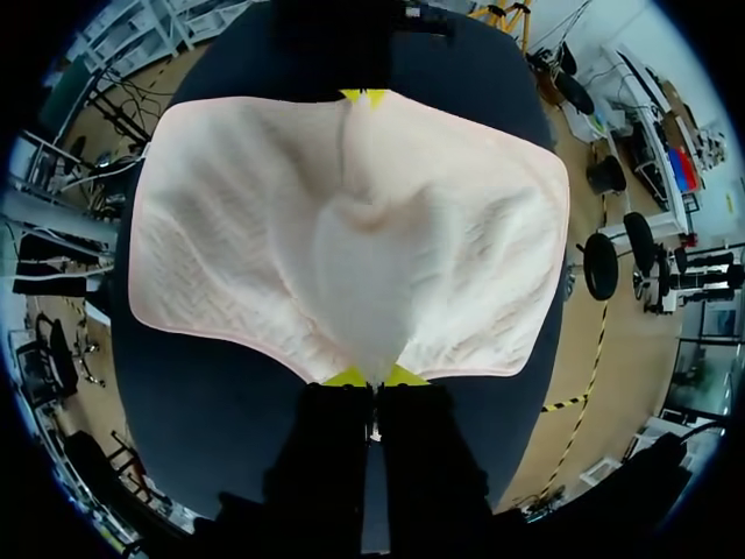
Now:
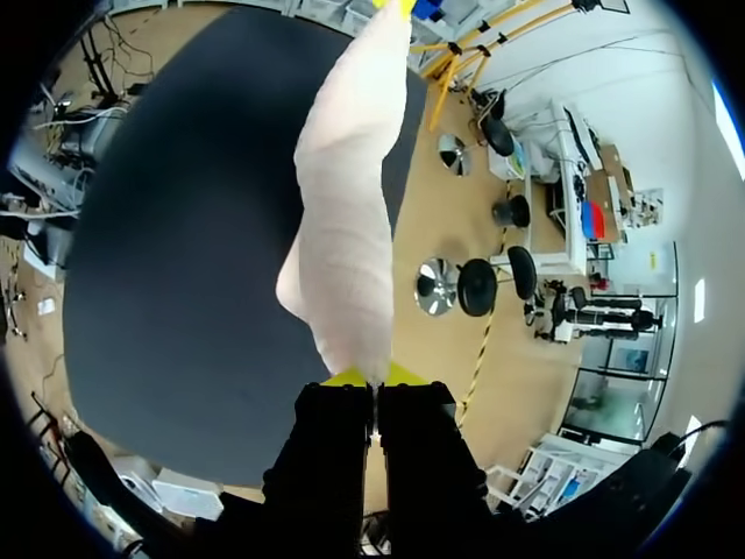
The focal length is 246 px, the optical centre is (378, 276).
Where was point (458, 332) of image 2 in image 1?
[578, 319]
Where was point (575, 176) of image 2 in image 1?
[655, 123]
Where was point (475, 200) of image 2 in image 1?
[570, 170]
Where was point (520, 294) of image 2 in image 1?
[640, 265]
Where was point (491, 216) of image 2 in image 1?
[588, 184]
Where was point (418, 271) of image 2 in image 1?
hidden
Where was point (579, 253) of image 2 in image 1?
[680, 209]
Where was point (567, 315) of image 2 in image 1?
[671, 281]
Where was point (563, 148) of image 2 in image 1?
[634, 94]
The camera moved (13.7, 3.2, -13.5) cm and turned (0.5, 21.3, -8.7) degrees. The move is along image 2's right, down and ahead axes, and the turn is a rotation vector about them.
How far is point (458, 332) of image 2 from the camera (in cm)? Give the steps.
In image 1: (578, 319)
Lens distortion: too large to triangulate
Depth by eye ≈ 157.4 cm
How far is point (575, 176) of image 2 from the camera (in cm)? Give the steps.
In image 1: (655, 123)
Lens distortion: too large to triangulate
Depth by eye ≈ 122.1 cm
